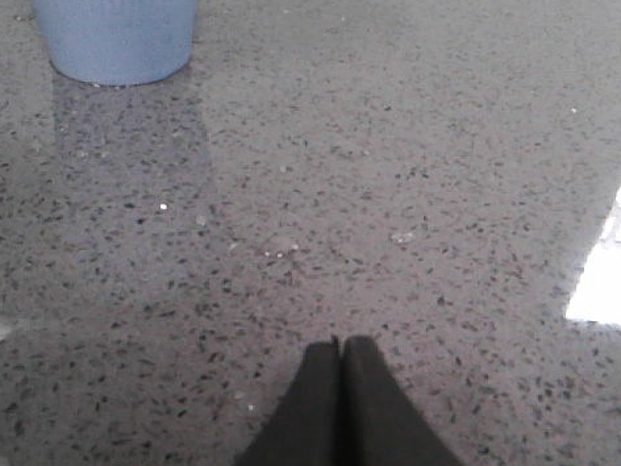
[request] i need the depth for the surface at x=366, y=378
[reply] about 9.7 cm
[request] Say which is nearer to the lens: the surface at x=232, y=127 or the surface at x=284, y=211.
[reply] the surface at x=284, y=211
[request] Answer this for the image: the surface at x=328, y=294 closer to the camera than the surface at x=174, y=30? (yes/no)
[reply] yes
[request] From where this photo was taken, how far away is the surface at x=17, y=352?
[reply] about 16.3 cm
